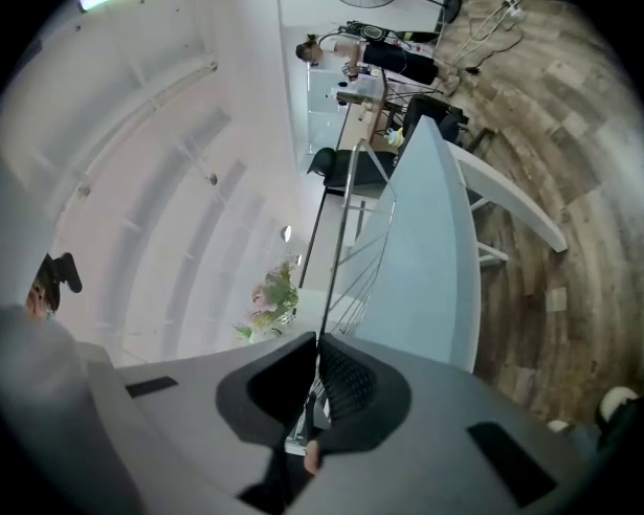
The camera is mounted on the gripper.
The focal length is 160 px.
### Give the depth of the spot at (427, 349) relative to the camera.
Maybe 13 centimetres.

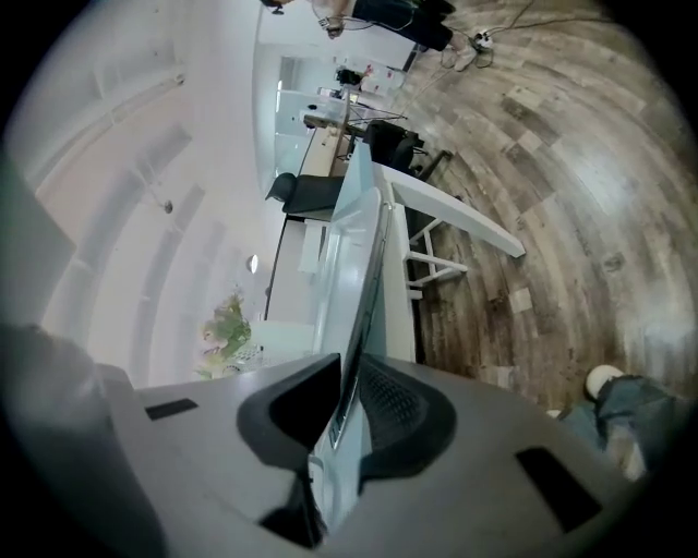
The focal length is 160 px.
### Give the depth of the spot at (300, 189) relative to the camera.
Maybe 101 centimetres.

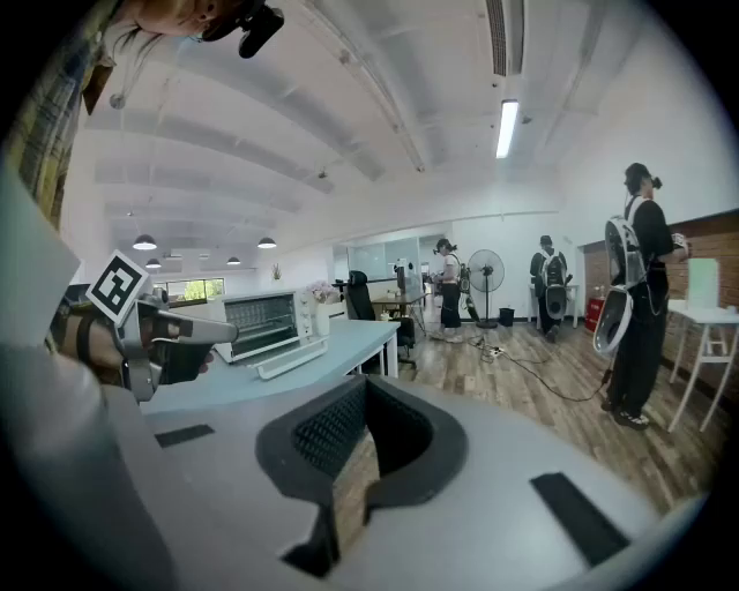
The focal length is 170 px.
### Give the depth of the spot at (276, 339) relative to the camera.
Maybe 74 centimetres.

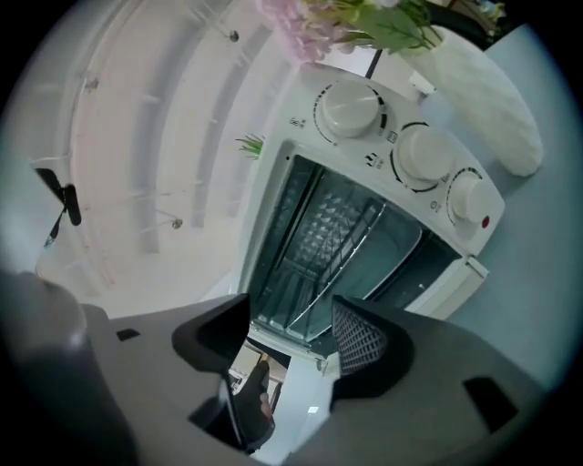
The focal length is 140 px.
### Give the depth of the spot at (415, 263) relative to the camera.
Maybe 16 centimetres.

